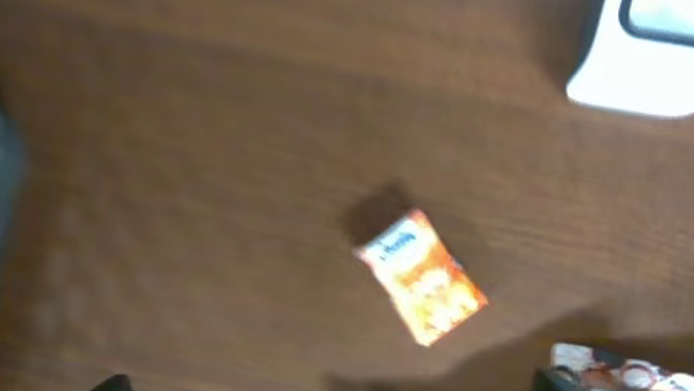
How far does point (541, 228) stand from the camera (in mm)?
387

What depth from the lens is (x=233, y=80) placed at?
0.407 meters

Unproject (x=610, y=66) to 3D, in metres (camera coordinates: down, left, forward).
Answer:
(-0.079, -0.162, 0.340)

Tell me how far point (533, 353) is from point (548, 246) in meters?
0.074

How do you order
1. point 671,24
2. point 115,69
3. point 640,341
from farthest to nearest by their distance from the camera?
1. point 115,69
2. point 640,341
3. point 671,24

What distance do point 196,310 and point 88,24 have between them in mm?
234

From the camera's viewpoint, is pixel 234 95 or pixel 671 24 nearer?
pixel 671 24

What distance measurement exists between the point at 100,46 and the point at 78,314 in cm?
20.2

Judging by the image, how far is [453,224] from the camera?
38.9 centimetres

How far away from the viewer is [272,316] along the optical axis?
1.269 ft

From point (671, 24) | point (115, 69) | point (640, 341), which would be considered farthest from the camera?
point (115, 69)

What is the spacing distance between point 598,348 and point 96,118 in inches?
15.66

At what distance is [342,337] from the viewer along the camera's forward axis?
38.3 cm

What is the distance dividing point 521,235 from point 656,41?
14.7 cm

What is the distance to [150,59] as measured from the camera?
41.1cm

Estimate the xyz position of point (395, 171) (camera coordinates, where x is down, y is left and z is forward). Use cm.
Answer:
(-1.7, -3.4, 39.5)

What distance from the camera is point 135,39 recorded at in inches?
16.28

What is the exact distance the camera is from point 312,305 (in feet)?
1.269

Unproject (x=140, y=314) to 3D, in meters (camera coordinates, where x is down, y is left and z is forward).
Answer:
(0.086, 0.149, 0.390)

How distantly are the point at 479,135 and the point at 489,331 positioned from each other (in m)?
0.138

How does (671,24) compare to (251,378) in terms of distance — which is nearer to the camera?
(671,24)

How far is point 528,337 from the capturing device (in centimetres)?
37.9
